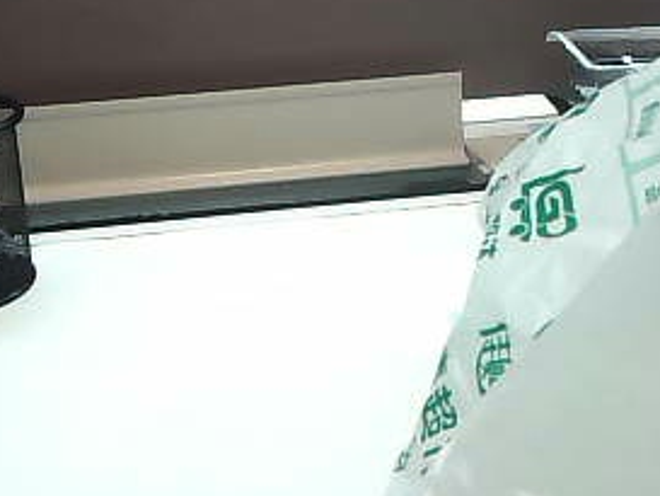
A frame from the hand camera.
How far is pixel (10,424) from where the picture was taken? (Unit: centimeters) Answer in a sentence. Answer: The distance from the camera to pixel (10,424) is 47.0 centimeters.
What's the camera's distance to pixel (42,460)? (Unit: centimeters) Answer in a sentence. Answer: Pixel (42,460) appears at a camera distance of 44.5 centimeters.
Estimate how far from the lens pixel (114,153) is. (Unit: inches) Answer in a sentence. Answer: The range from the camera to pixel (114,153) is 29.2 inches.
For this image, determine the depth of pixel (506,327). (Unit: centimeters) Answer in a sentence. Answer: Measured from the camera, pixel (506,327) is 32.8 centimeters away.
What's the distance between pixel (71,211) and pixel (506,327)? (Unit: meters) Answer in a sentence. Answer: The distance separating pixel (71,211) and pixel (506,327) is roughly 0.428 meters.
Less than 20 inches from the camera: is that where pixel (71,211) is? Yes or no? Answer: No
